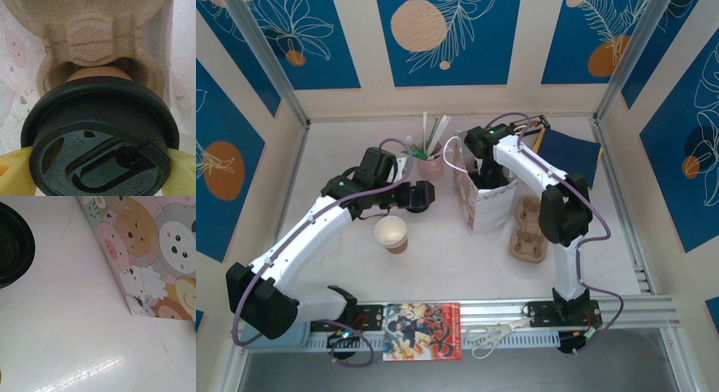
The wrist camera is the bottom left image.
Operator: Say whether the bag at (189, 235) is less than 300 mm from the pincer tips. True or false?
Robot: True
